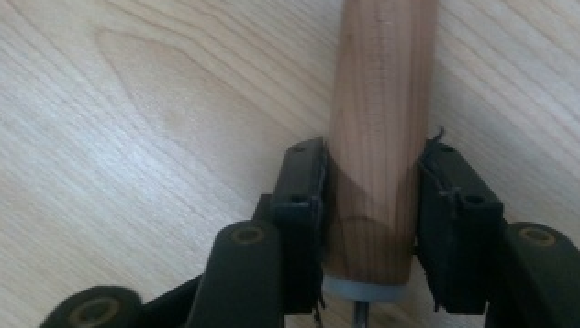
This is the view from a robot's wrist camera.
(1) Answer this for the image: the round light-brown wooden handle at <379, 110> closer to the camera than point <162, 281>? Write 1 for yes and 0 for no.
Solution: 1
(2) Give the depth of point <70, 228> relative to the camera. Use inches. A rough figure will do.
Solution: About 5 inches
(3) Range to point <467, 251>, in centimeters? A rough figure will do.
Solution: About 7 centimeters
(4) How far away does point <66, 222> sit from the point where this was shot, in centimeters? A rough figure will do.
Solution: About 12 centimeters
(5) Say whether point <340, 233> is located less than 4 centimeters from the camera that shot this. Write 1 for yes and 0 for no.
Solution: 0
